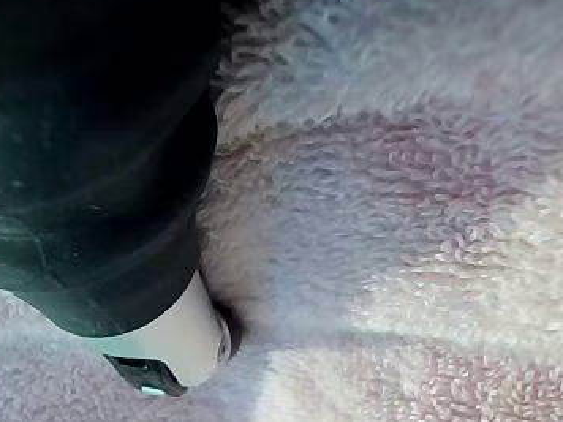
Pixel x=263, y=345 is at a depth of 0.103m.
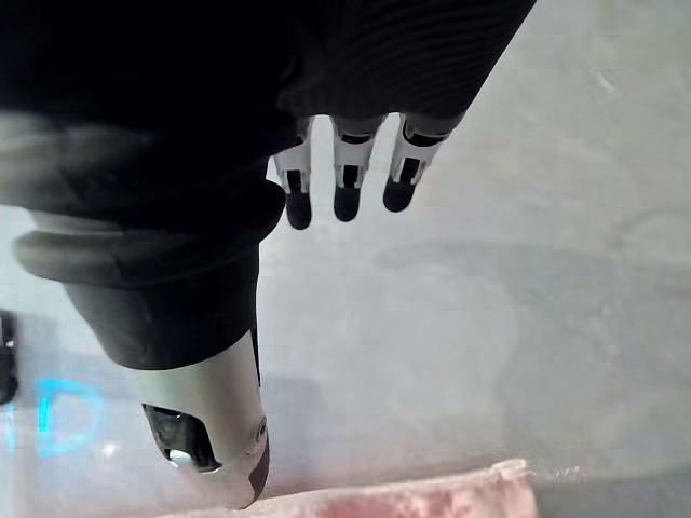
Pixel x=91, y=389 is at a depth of 0.246m.
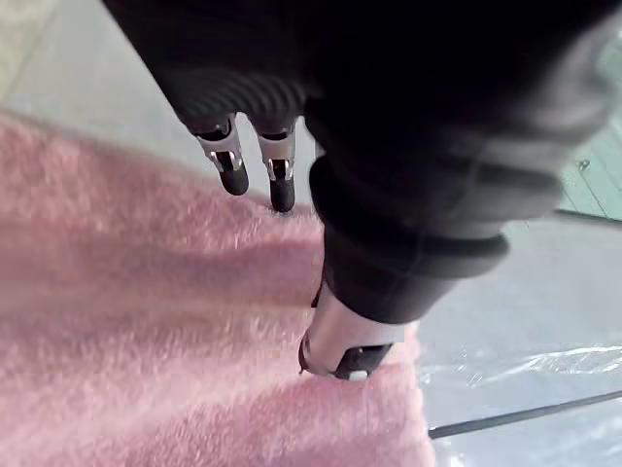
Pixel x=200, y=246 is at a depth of 0.205m.
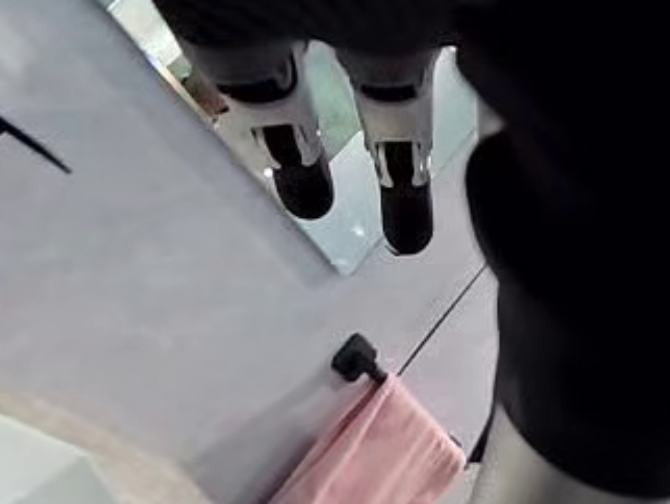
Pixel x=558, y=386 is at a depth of 0.070m.
